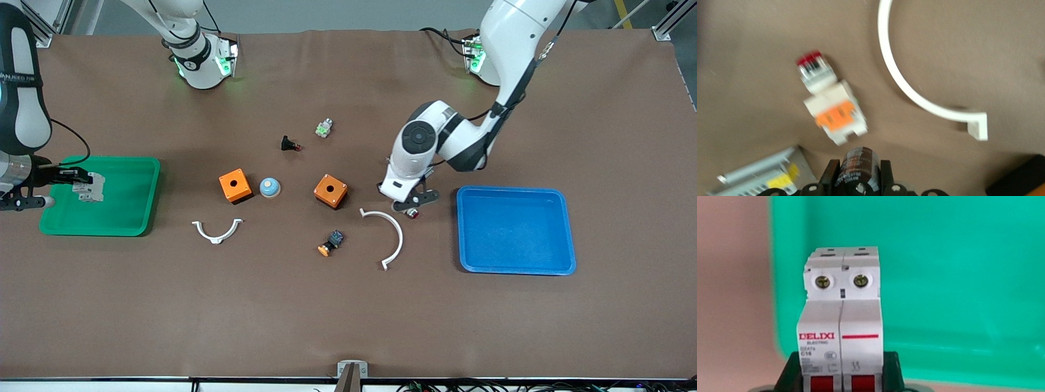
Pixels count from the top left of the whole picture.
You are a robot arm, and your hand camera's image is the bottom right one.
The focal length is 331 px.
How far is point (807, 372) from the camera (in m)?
0.142
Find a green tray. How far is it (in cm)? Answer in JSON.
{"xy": [974, 256], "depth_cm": 33.5}
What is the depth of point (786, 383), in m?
0.128
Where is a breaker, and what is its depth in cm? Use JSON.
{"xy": [843, 328], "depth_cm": 13.7}
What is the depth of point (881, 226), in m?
0.331
